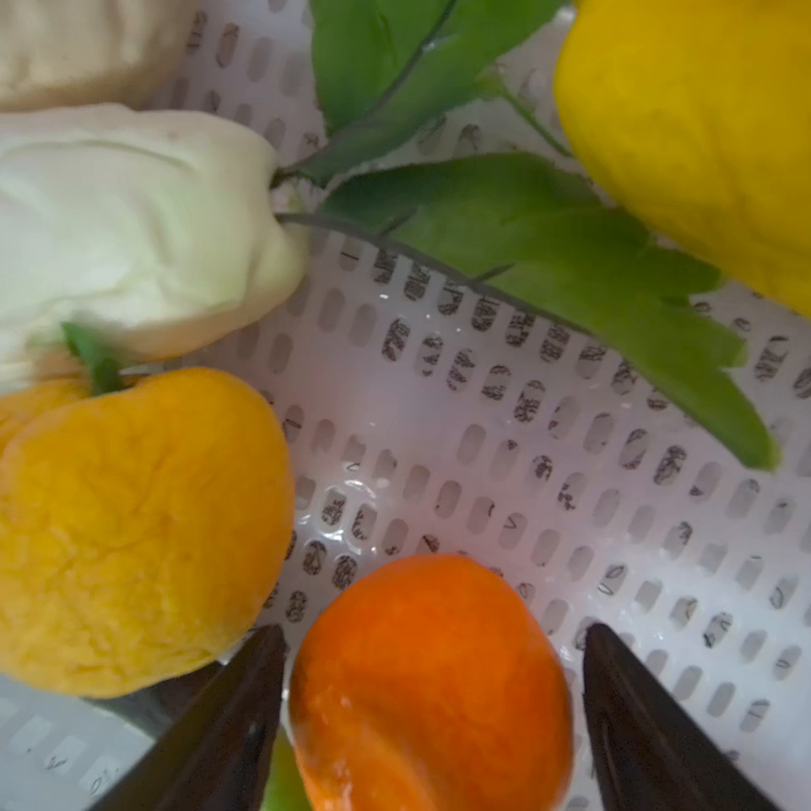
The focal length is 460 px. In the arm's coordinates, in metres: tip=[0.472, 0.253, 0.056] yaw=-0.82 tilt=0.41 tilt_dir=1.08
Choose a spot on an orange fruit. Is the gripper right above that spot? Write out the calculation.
Orange fruit: pixel (429, 707)
Spot straight below the gripper: (428, 653)
Error right in the picture ~ 0.001 m
Error up in the picture ~ -0.001 m
Picture right, in the arm's axes = (cos(yaw), sin(yaw)) = (cos(-0.82), sin(-0.82)) = (0.682, -0.731)
Picture up, in the arm's axes = (-sin(yaw), cos(yaw)) = (0.731, 0.682)
Move = error right * picture right + error up * picture up = 0.001 * (0.682, -0.731) + (-0.001) * (0.731, 0.682) = (0.000, -0.001) m
Target = tip + move = (0.472, 0.253) + (0.000, -0.001) = (0.472, 0.252) m
Length of the move = sqrt(0.000**2 + (-0.001)**2) = 0.001 m
Lined up (within 0.02 m)? 0.001 < 0.02, so yes
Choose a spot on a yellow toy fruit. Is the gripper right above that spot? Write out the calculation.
Yellow toy fruit: pixel (100, 516)
Spot straight below the gripper: (428, 653)
Error right in the picture ~ -0.051 m
Error up in the picture ~ 0.034 m
Picture right, in the arm's axes = (cos(yaw), sin(yaw)) = (cos(-0.82), sin(-0.82)) = (0.682, -0.731)
Picture up, in the arm's axes = (-sin(yaw), cos(yaw)) = (0.731, 0.682)
Move = error right * picture right + error up * picture up = -0.051 * (0.682, -0.731) + 0.034 * (0.731, 0.682) = (-0.010, 0.060) m
Target = tip + move = (0.472, 0.253) + (-0.010, 0.060) = (0.462, 0.313) m
Length of the move = sqrt((-0.010)**2 + 0.060**2) = 0.061 m
Lined up (within 0.02 m)? 0.061 >= 0.02, so no
